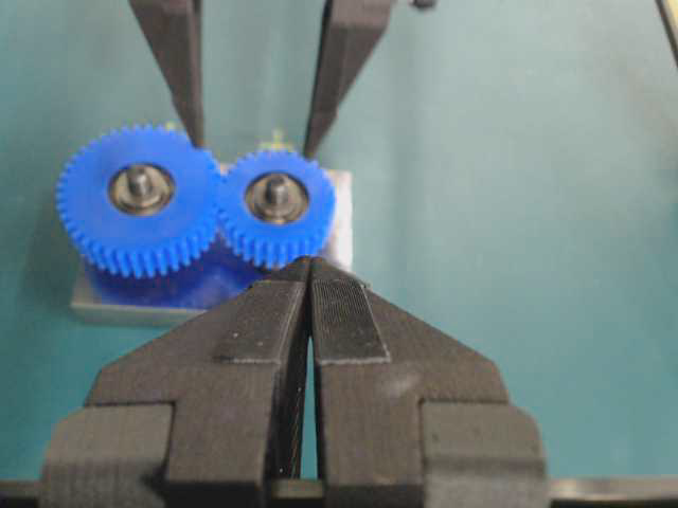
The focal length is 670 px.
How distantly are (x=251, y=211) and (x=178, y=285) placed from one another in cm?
6.0

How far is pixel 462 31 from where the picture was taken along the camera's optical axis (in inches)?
20.23

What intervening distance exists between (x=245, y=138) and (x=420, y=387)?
37.3 cm

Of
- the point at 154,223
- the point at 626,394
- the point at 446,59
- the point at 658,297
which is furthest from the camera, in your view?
the point at 446,59

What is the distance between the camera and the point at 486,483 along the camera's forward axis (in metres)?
0.07

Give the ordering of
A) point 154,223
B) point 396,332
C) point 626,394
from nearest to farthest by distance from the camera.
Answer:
point 396,332, point 154,223, point 626,394

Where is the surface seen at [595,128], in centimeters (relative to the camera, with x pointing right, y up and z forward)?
(19.0, 8.6, 47.4)

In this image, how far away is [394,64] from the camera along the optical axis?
0.49 metres

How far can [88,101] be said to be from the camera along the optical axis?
1.463ft

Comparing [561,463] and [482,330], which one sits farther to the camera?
[482,330]

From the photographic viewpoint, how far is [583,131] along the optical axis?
471 millimetres

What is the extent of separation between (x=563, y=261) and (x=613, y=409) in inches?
3.66

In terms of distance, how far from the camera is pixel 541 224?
0.43m

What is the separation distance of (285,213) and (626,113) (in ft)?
0.95

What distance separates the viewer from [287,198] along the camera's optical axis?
1.122ft

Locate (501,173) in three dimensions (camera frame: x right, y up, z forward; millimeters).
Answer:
(116, 51, 446)

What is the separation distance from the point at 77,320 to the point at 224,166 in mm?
124

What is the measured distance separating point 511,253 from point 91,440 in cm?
36.4

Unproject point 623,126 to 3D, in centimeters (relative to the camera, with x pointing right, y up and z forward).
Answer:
(21.1, 8.8, 47.7)

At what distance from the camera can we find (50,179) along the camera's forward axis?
1.352 ft

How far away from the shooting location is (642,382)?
37.8cm

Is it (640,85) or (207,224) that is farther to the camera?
(640,85)

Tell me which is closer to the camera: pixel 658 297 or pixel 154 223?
pixel 154 223
